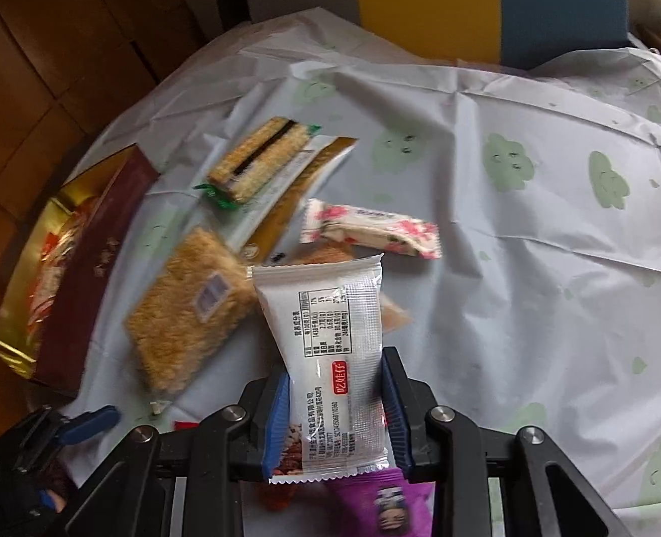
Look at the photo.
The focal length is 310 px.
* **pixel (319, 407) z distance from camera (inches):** 4
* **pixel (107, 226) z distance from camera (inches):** 10
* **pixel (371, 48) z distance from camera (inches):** 24
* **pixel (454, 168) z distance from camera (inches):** 8
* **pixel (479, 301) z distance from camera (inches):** 6
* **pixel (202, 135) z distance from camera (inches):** 12
